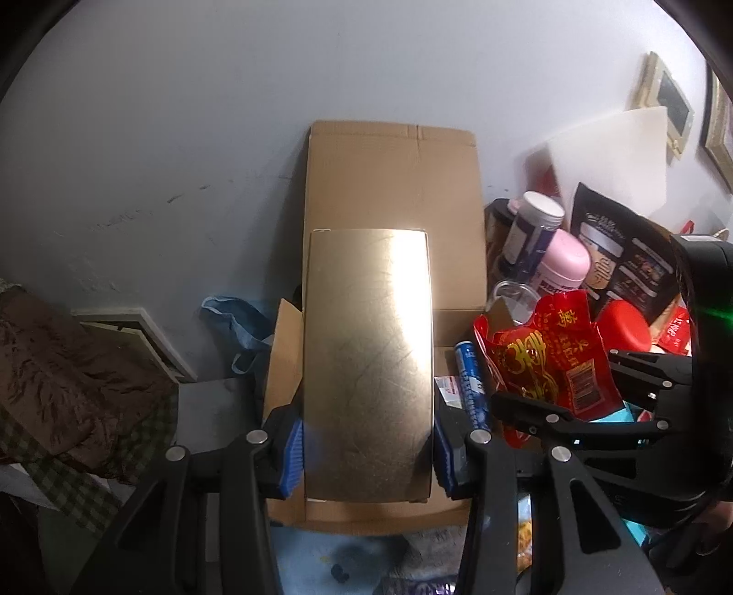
Prompt: How far is the spot at 292,100 from where the picture was taken? Reply in plain English.
Response: From the viewpoint of this photo, the spot at 292,100 is 27.9 cm away.

Prompt: How far away does the spot at 386,514 sit from the point where this was shot? Reply in plain English.
Response: The picture puts the spot at 386,514 at a depth of 25.0 cm.

Prompt: Am I right that the spot at 287,142 is closer to the camera than the spot at 249,445, or not?
Response: No

Prompt: How far does the camera sit from the spot at 388,190? Reply in plain English.
Response: The camera is separated from the spot at 388,190 by 31.5 cm.

Prompt: Report the point-to-point distance between the spot at 386,514 and the spot at 442,94. Reply in plain English.
Response: Straight-line distance, the spot at 386,514 to the spot at 442,94: 51.3 cm.

